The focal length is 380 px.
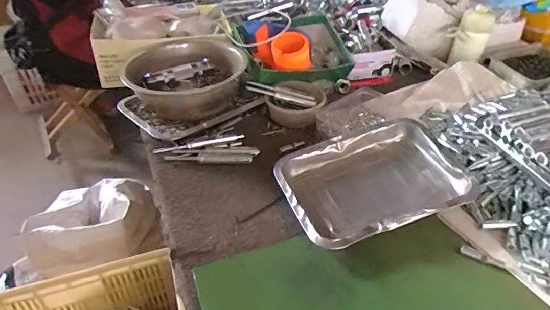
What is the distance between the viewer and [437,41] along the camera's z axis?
0.874 m

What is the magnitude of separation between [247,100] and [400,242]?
386mm

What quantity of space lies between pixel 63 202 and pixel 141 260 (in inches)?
12.29

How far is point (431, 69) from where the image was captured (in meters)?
0.849

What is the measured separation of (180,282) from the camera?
0.456 meters

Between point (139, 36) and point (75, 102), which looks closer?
point (139, 36)

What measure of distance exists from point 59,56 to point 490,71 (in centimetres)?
125.0

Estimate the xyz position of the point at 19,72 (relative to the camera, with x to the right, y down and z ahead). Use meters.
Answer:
(-1.037, -0.335, 1.547)

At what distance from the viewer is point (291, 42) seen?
78.1 cm

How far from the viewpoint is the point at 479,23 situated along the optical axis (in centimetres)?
82.7

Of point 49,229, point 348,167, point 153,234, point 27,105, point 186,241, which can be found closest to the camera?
point 186,241

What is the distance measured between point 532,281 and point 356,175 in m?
0.259

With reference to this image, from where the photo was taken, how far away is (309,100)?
731 millimetres

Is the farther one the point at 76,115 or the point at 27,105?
the point at 27,105

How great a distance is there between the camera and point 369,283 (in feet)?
1.515

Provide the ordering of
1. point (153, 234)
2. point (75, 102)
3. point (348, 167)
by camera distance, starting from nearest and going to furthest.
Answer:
point (348, 167), point (153, 234), point (75, 102)

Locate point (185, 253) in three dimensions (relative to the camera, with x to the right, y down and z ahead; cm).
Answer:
(-11.5, 12.7, 49.1)

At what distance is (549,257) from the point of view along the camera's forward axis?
18.73 inches

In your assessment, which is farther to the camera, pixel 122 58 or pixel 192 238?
pixel 122 58

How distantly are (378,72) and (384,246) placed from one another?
462 mm

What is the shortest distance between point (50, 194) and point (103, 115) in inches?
13.98

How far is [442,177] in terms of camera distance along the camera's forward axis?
56.2 centimetres

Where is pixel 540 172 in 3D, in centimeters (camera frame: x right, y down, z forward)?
(35.9, 2.4, 51.6)
